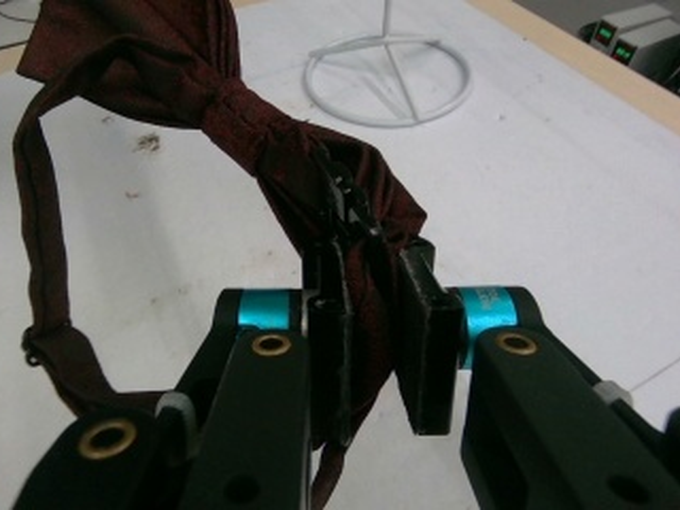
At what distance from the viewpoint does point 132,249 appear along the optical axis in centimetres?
27.6

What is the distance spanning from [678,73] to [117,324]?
5.245ft

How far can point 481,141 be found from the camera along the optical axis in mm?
333

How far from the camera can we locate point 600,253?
270mm

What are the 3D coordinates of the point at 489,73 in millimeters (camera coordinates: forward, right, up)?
(388, 123, 151)

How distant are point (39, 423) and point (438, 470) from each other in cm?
18.6

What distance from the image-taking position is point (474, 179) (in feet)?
1.017

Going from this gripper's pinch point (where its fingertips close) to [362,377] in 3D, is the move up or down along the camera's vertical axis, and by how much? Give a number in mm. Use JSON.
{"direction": "down", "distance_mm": 17}

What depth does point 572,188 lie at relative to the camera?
0.304 meters

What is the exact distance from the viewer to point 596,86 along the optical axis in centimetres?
37.2

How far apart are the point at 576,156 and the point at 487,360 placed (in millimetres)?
301

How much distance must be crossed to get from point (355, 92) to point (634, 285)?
239mm

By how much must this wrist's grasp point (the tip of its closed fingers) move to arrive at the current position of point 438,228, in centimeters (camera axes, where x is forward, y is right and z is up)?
(17.1, 5.6, 2.2)

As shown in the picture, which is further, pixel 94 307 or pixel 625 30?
pixel 625 30

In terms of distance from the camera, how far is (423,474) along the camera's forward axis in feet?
0.650

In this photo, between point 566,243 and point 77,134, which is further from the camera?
point 77,134

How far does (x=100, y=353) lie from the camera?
0.234 meters

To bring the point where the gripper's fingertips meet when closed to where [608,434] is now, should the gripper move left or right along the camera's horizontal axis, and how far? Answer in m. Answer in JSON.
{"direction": "right", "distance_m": 0.027}

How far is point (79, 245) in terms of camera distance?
27.9 cm

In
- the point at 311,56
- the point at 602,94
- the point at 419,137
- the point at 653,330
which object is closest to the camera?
the point at 653,330

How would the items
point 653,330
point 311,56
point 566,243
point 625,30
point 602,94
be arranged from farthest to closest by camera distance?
point 625,30 → point 311,56 → point 602,94 → point 566,243 → point 653,330

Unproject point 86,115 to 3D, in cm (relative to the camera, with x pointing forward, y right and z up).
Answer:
(36.5, -20.8, 11.4)

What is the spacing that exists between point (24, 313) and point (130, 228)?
0.076 meters

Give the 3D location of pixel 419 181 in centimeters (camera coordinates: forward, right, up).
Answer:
(30.9, 5.2, 4.9)

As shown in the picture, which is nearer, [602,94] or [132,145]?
[132,145]

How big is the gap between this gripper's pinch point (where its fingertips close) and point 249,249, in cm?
17.2

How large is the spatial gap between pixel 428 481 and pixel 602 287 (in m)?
0.143
